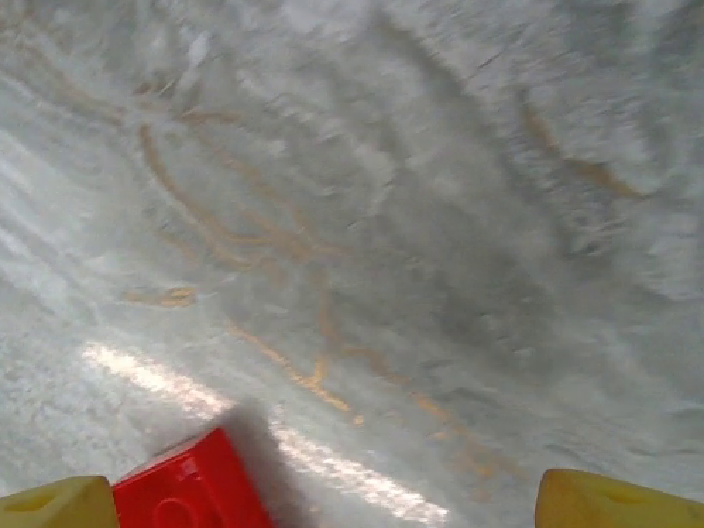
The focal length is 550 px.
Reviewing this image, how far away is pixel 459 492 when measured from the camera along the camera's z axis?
148 millimetres

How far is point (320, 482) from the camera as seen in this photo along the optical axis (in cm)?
15.5

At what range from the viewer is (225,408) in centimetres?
15.9

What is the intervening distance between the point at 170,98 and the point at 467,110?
0.272 feet

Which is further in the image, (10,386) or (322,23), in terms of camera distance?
(10,386)

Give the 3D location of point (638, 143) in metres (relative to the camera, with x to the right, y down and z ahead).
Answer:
(0.068, -0.029, 0.136)

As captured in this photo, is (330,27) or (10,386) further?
(10,386)

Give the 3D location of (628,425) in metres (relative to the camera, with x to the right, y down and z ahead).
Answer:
(0.069, 0.041, 0.139)

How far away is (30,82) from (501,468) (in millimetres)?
178

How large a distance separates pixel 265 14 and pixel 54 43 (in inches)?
2.65

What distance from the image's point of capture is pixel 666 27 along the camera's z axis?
13.4 cm

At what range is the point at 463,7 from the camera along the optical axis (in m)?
0.142

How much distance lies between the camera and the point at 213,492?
0.139 meters

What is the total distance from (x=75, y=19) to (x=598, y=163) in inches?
5.97

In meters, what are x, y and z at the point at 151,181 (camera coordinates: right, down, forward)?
(-0.059, -0.024, 0.160)

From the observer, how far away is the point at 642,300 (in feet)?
0.451

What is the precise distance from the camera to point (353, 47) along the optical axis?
0.147 meters

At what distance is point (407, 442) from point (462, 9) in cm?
11.3

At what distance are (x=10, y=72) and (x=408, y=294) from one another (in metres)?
0.139

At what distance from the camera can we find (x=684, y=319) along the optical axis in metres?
0.136
